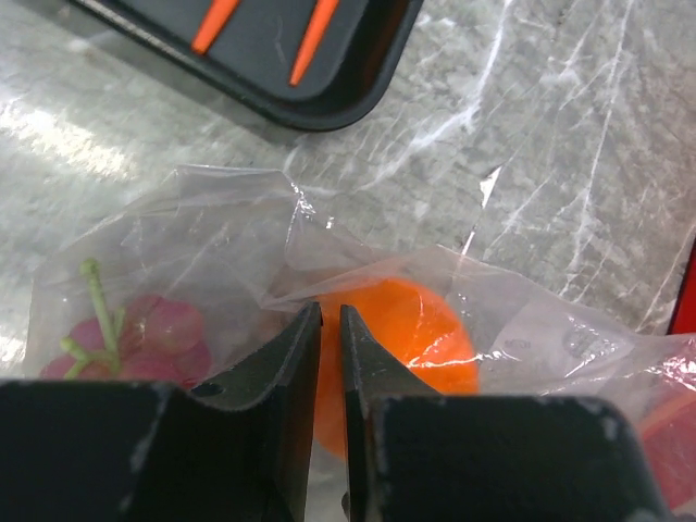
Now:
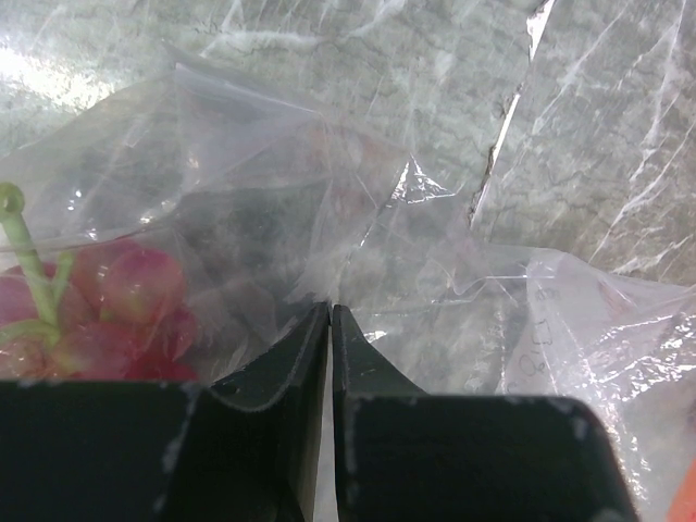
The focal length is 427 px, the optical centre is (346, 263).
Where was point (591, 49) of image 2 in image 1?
[526, 202]
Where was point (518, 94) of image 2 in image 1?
[473, 231]
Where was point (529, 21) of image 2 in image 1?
[481, 182]
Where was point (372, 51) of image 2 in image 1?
[372, 200]
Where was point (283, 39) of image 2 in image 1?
[313, 191]
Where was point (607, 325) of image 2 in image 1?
hidden
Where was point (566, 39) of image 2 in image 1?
[508, 195]
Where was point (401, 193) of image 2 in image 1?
hidden
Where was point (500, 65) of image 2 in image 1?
[461, 212]
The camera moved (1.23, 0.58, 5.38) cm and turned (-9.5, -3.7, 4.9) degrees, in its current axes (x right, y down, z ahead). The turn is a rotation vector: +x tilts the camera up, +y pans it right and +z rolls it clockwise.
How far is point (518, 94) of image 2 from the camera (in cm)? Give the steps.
Same point in image 1: (473, 231)
Lens distortion: small
Without the rotation = (473, 231) rotated by (9.5, 3.7, -4.9) degrees = (501, 144)
Shift in y = 144 − 94 = 50 px
Pixels from centre = 144 − 263 = -119 px
Depth = (focal length × move down − pixels from centre × move ahead) ÷ shift = (427 × 0.58 − (-119) × 5.38) ÷ 50 = (247.66 − (-640.22)) ÷ 50 = 887.88 ÷ 50 = 17.8 cm
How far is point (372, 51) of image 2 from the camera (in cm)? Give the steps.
Same point in image 1: (372, 200)
Lens distortion: small
Without the rotation = (372, 200) rotated by (9.5, 3.7, -4.9) degrees = (393, 121)
Shift in y = 121 − 51 = 70 px
Pixels from centre = 121 − 263 = -142 px
Depth = (focal length × move down − pixels from centre × move ahead) ÷ shift = (427 × 0.58 − (-142) × 5.38) ÷ 70 = (247.66 − (-763.96)) ÷ 70 = 1011.62 ÷ 70 = 14.5 cm
